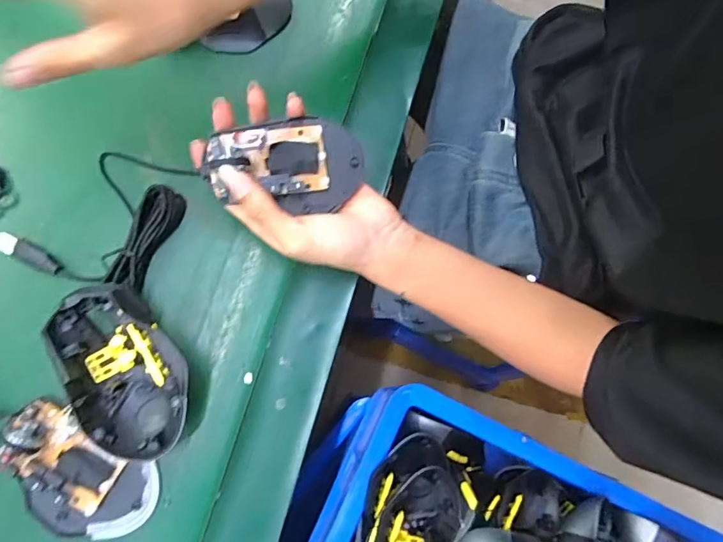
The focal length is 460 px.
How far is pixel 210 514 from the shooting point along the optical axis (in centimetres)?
33.3

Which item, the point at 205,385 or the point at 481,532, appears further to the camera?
the point at 481,532

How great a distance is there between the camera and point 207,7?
258 millimetres

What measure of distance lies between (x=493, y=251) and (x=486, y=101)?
0.18 m

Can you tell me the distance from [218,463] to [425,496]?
18.8 centimetres

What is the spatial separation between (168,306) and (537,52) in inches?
15.81

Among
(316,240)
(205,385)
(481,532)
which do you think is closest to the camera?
(316,240)

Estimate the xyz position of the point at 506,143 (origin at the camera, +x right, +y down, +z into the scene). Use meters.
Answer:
(0.137, -0.120, 0.437)

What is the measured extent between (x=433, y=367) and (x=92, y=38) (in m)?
0.97

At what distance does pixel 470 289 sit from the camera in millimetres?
368

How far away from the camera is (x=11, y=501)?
320 millimetres

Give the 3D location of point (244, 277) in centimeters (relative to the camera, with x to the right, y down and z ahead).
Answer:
(-9.2, 0.5, 36.3)

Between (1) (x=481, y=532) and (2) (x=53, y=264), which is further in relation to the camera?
(1) (x=481, y=532)

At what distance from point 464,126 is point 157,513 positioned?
45.1cm

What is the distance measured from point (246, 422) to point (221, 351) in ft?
0.18

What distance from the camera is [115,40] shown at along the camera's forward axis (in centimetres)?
25.2

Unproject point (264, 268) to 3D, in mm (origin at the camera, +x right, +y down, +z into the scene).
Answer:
(-76, -2, 366)

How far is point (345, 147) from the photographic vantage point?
336 mm

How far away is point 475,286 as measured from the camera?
37.0 centimetres

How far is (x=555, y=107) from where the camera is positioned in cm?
41.0

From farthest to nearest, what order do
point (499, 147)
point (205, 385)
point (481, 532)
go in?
point (499, 147) > point (481, 532) > point (205, 385)

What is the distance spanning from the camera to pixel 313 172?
32.9 centimetres

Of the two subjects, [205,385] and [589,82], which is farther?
[589,82]
